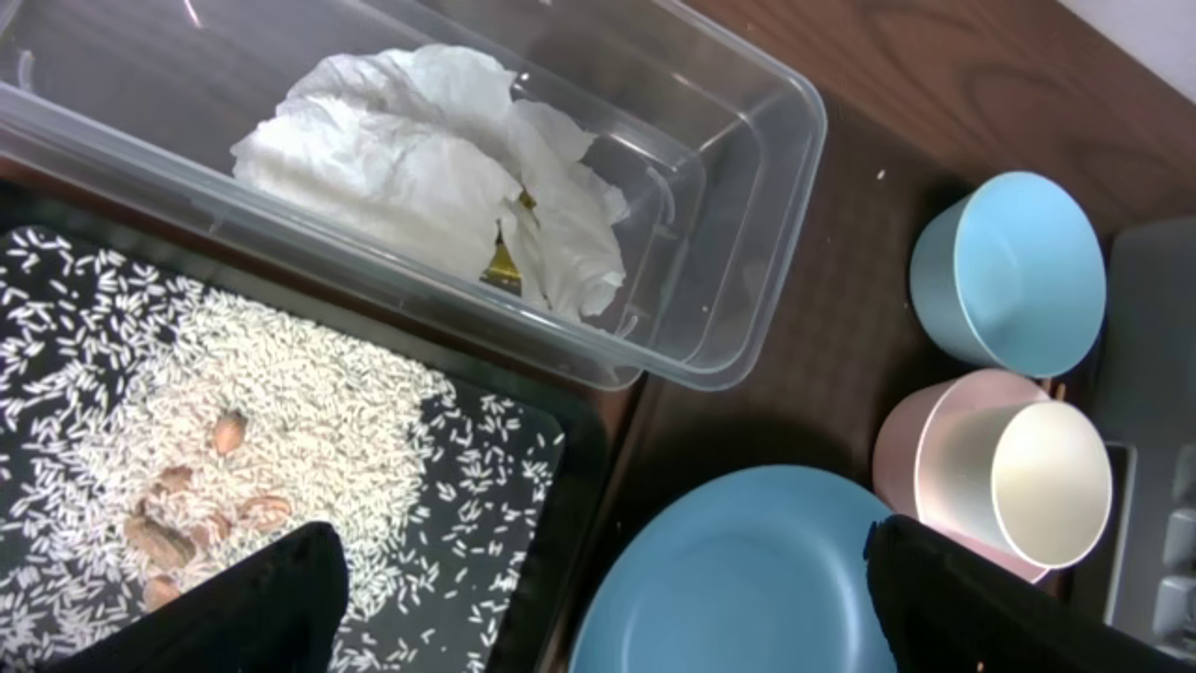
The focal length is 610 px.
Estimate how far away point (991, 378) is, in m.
0.326
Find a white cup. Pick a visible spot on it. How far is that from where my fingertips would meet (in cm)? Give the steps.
Where the fingertips would meet: at (595, 553), depth ≈ 9.5 cm
White cup: at (1019, 470), depth ≈ 28.7 cm
Ahead = object depth - fingertip depth = 28.7 - 9.5 = 19.2 cm
Right of the fingertips ≈ 20.0 cm
Down from the fingertips ≈ 2.9 cm
Total distance = √(ahead² + right² + down²) = √(19.2² + 20.0² + 2.9²) = 27.9 cm
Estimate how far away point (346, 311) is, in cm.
27.2
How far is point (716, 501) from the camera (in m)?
0.296
